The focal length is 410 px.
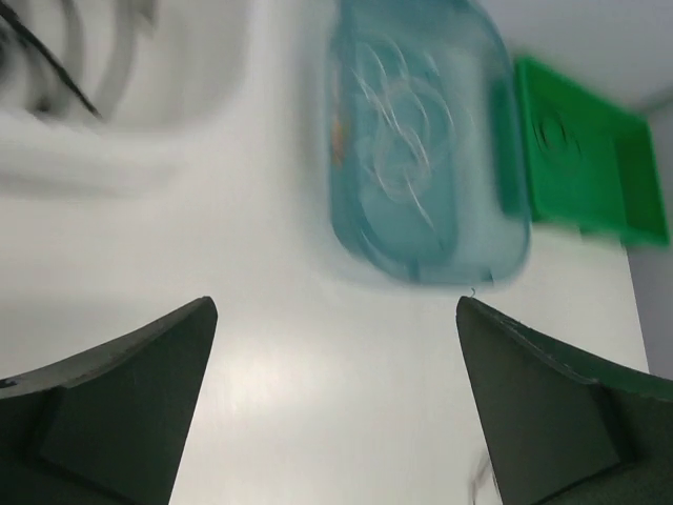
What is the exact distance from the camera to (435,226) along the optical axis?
0.519m

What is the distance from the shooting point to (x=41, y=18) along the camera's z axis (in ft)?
1.133

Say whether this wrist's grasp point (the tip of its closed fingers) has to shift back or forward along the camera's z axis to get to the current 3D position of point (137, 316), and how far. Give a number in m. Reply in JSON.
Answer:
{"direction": "forward", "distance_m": 0.190}

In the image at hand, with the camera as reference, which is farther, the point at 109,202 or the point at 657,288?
the point at 657,288

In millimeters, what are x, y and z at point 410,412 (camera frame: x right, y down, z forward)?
(78, 168, 449)

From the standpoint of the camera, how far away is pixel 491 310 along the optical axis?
12.5 cm

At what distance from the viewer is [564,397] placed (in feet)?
0.258

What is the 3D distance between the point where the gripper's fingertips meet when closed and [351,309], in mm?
293

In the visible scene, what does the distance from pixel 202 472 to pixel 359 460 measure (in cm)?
15.2

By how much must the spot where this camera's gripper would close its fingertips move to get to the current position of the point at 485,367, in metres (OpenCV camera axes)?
(0.045, 0.015, -0.029)

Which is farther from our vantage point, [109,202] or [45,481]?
[109,202]

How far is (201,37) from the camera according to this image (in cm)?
41.6

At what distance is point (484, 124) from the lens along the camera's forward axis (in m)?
0.592

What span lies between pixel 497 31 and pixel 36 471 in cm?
65.8

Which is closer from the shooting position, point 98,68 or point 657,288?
point 98,68

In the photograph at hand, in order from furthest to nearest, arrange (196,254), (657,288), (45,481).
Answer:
(657,288) → (196,254) → (45,481)

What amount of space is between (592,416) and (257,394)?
1.111 feet

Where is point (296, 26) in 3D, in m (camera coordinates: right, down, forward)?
(-0.051, -0.275, 0.485)

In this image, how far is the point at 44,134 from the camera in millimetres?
258

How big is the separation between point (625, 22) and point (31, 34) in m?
0.685

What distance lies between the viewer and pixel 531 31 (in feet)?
1.831

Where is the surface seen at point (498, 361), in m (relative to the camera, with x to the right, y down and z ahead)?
(0.043, 0.027, 0.110)

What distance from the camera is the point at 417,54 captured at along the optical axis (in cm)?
55.4

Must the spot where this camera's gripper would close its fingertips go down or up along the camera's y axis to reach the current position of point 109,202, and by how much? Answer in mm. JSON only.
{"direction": "up", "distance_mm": 65}

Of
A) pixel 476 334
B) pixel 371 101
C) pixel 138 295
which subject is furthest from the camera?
pixel 371 101

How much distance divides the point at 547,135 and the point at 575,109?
0.190 feet

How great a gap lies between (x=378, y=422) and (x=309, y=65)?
0.407 metres
